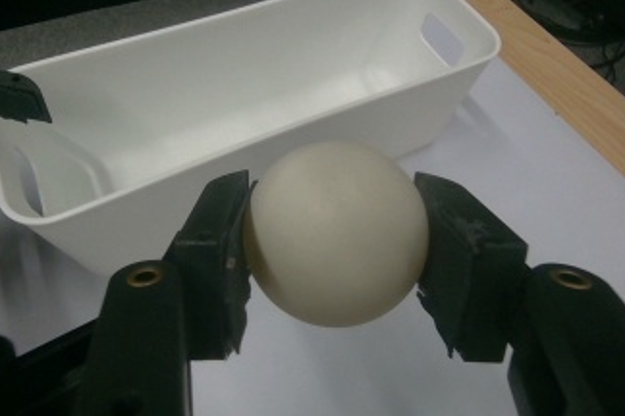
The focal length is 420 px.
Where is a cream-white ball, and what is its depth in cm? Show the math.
Position in the image: (336, 232)
Endpoints: (253, 234), (427, 234)
Size in pixels = 427 - 253 = 174 px
Real size ≈ 3.6 cm
Depth = focal length * real size / size in pixels = 420 * 3.6 / 174 = 8.7 cm
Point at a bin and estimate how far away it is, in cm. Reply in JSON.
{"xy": [199, 99], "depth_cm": 29.2}
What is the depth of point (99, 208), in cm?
18.2
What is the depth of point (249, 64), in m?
0.29
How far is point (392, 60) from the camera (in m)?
0.34
